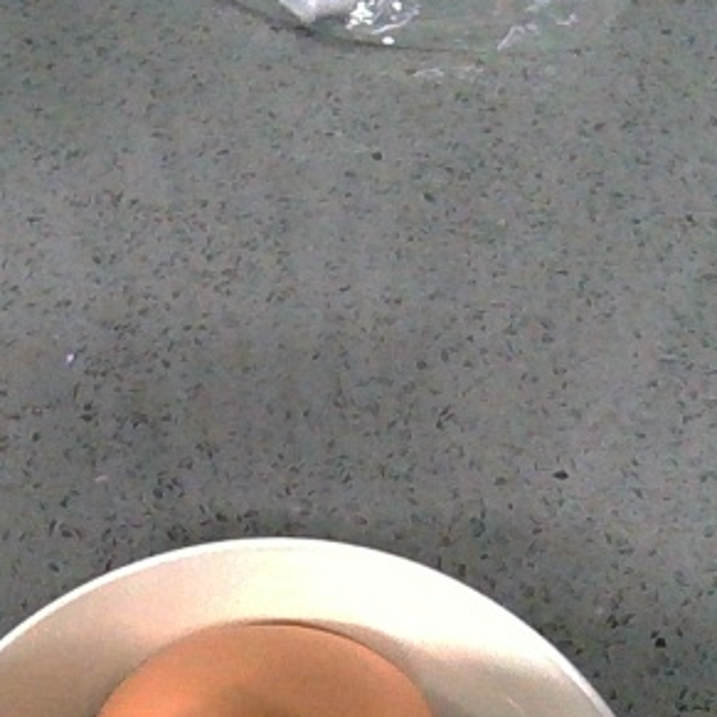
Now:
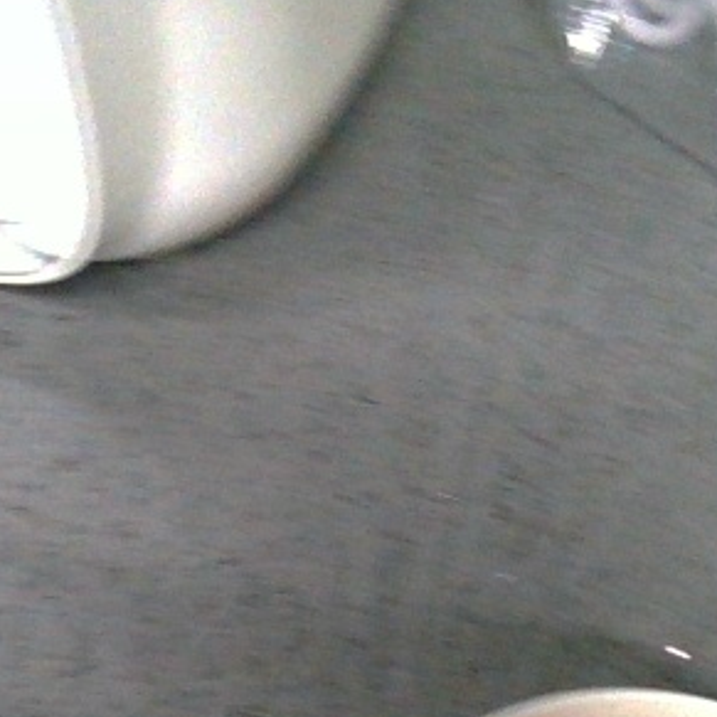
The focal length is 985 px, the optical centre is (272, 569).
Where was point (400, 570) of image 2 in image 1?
out of view
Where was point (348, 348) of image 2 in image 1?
out of view
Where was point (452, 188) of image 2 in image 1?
out of view
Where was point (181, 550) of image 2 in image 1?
out of view
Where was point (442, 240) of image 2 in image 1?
out of view
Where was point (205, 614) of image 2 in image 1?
out of view
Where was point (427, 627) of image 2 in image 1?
[23, 554]
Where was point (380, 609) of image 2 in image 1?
out of view
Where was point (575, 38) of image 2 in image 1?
out of view
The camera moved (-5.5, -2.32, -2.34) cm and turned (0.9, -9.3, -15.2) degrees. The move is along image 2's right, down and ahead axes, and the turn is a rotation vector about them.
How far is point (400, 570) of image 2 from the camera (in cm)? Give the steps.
Same point in image 1: out of view, so can't triangulate
Estimated depth ~ 25.0 cm
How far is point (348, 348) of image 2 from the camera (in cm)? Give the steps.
Same point in image 1: out of view, so can't triangulate
Estimated depth ~ 28.5 cm
